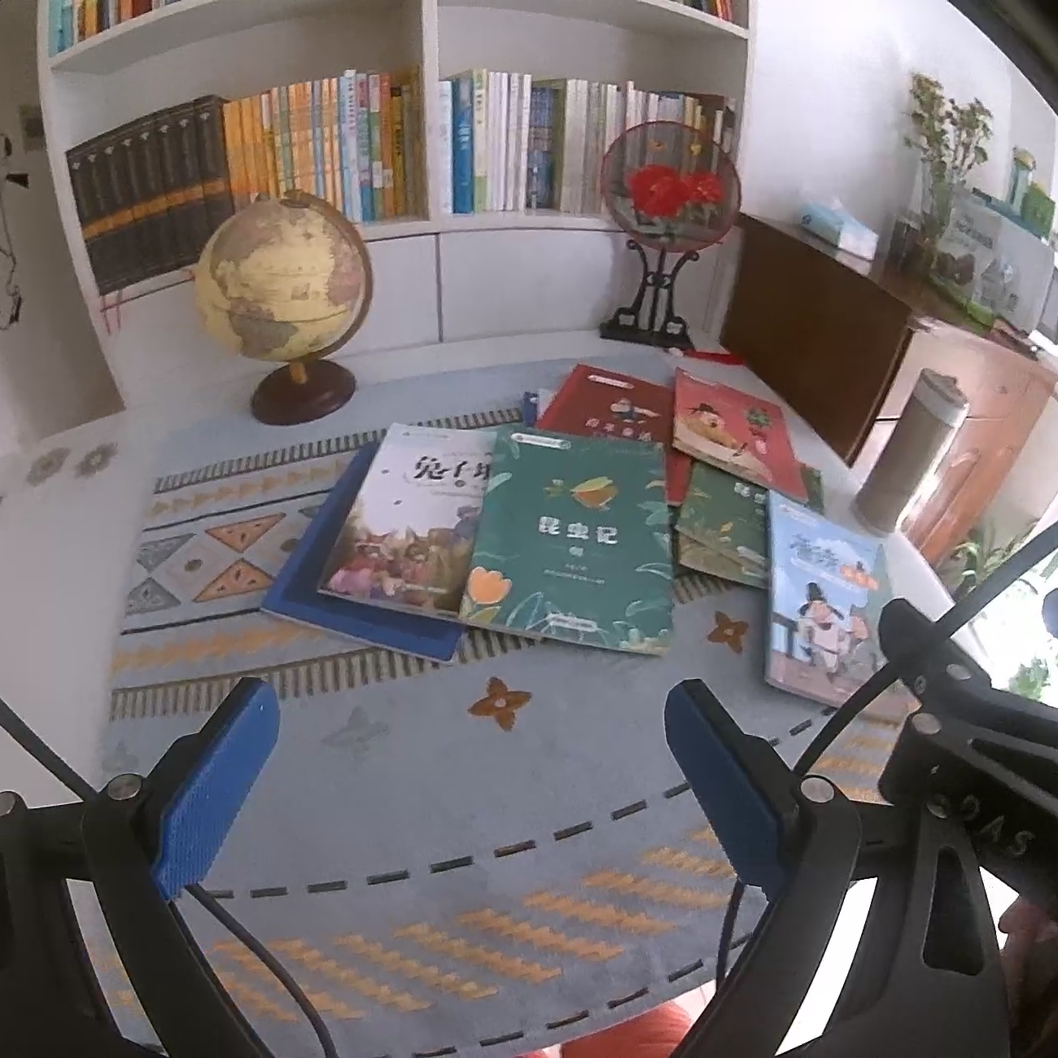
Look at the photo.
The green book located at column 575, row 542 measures 6.6 inches across.
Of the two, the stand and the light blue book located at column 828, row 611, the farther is the stand.
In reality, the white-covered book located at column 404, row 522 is 4.5 inches wide.
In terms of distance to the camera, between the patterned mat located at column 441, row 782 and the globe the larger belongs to the globe.
